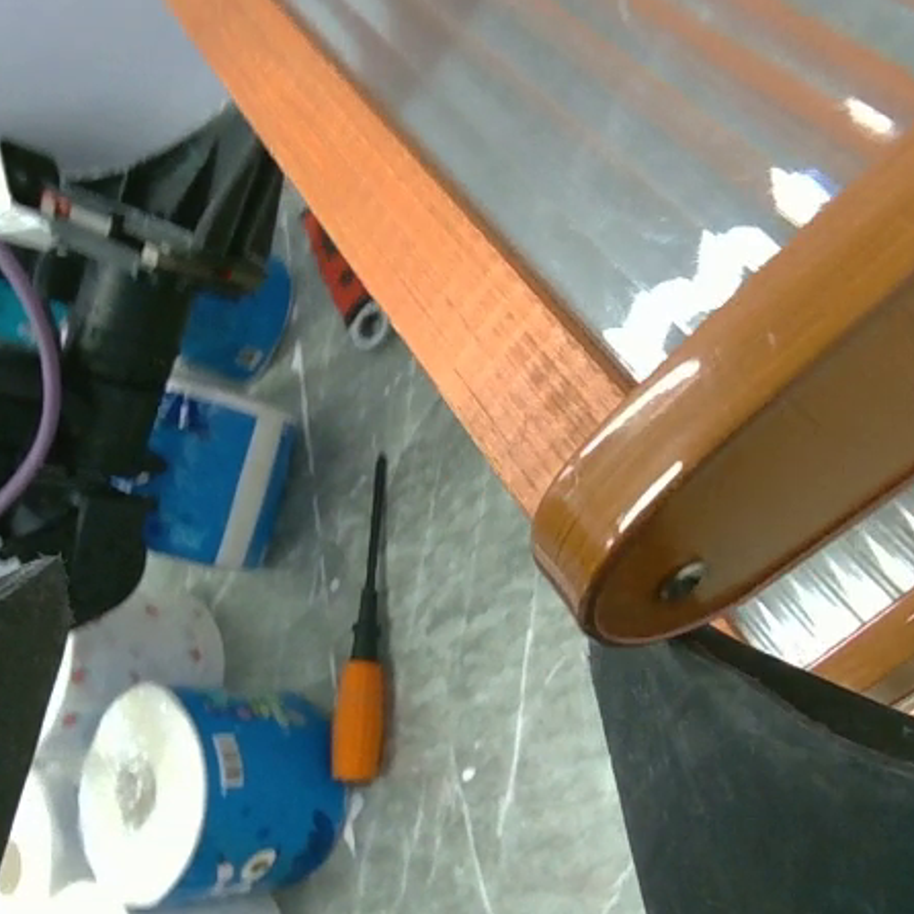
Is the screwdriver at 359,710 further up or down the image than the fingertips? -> In the image, the screwdriver at 359,710 appears further down.
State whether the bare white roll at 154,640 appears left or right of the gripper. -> Left!
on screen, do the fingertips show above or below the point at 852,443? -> In the image, the fingertips are below the point at 852,443.
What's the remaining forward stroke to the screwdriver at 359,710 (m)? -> 0.129 m along the approach axis.
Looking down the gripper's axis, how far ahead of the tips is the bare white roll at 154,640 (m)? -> Close to 0.197 m.
